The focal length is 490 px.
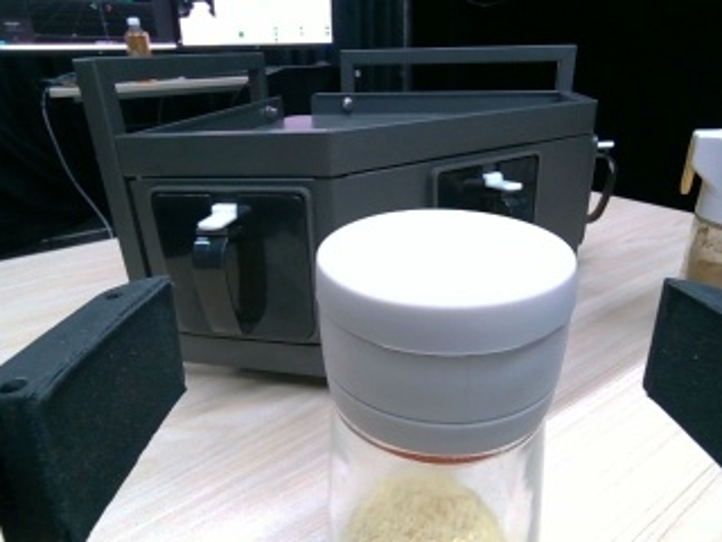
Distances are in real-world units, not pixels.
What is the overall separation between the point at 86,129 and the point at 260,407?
2.072 metres

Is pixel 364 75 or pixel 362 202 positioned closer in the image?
pixel 362 202

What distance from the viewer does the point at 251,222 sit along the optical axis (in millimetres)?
256

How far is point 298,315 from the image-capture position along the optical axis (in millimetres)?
271

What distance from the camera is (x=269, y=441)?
24.5 cm

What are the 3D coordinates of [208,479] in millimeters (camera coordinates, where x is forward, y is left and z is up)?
(221, 69, -94)

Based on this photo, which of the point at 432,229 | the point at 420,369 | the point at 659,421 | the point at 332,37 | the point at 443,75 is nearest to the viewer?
the point at 420,369

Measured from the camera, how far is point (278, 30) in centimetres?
199.0

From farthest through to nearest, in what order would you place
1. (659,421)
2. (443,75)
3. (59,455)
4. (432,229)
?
1. (443,75)
2. (659,421)
3. (432,229)
4. (59,455)

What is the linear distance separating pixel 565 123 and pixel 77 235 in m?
2.229

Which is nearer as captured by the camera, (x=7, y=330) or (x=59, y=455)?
(x=59, y=455)

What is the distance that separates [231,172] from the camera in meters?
0.256

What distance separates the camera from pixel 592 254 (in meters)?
0.484

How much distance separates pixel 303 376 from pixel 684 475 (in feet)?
0.655

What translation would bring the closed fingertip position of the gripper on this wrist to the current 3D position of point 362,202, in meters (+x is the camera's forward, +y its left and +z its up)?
(0.142, 0.010, 0.044)

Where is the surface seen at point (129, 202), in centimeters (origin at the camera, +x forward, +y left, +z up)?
(27.4, 12.9, 3.8)

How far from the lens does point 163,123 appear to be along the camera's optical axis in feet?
6.596

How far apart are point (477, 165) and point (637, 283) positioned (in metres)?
0.217

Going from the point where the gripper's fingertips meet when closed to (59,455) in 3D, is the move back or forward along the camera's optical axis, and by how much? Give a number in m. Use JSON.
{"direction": "back", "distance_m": 0.051}

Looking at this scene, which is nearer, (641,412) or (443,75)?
(641,412)

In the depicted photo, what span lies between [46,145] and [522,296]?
7.516ft

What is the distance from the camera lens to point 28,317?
38.6 cm

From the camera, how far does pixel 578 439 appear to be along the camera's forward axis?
0.783 feet

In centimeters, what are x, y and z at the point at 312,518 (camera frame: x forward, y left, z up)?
(20.0, 2.0, -10.1)

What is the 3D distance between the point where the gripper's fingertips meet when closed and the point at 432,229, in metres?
0.026

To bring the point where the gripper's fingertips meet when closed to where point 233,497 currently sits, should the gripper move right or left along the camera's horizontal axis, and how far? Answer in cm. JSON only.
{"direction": "left", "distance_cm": 6.6}

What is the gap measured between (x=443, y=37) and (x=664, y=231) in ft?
3.375
